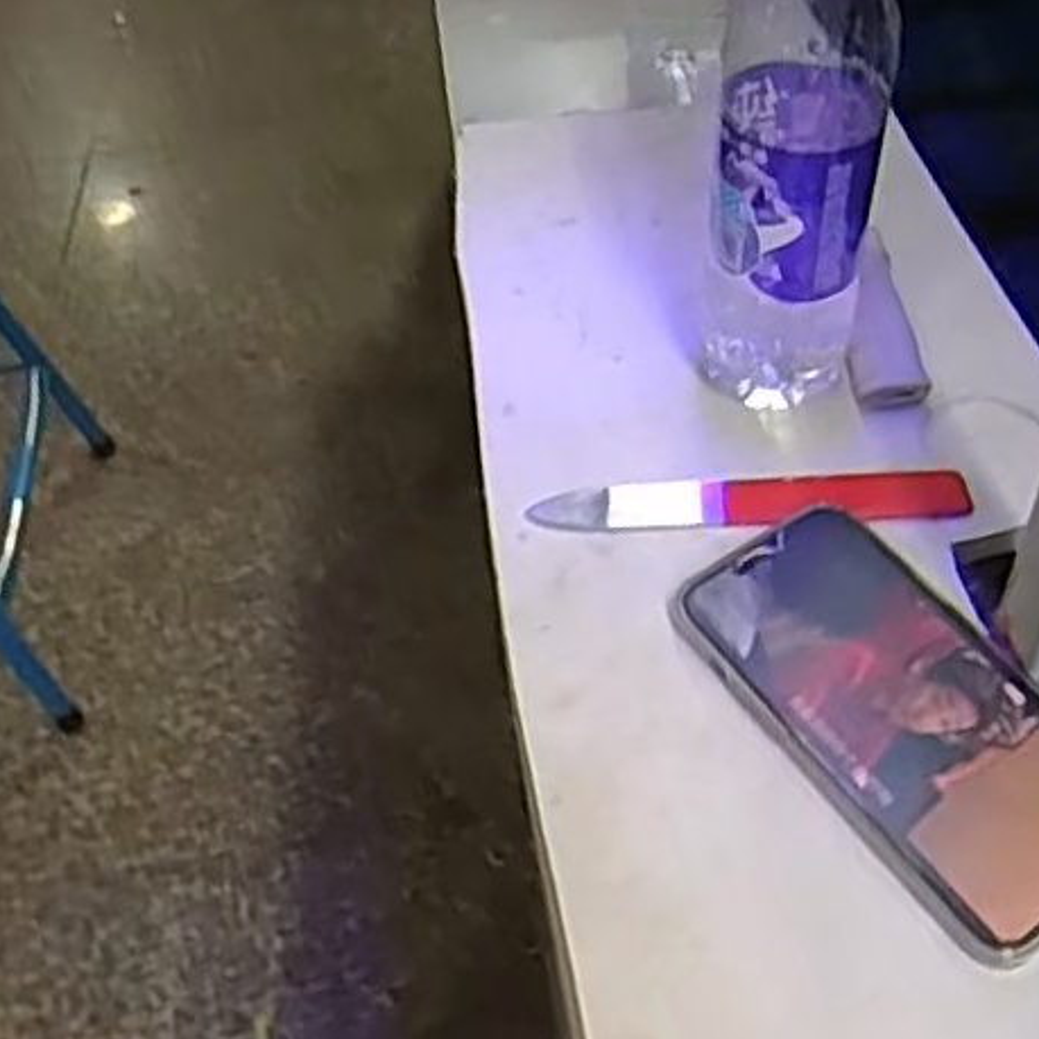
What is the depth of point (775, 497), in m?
0.51
